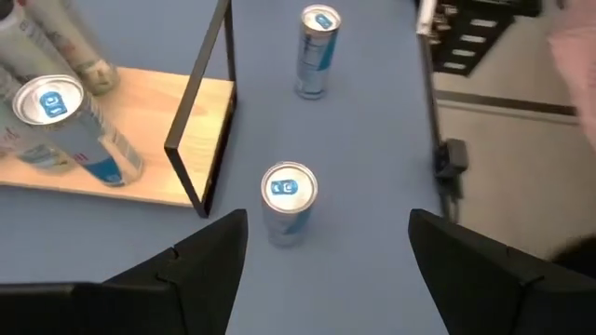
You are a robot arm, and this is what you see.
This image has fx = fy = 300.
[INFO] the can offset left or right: 2.5 cm left
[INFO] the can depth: 31.6 cm
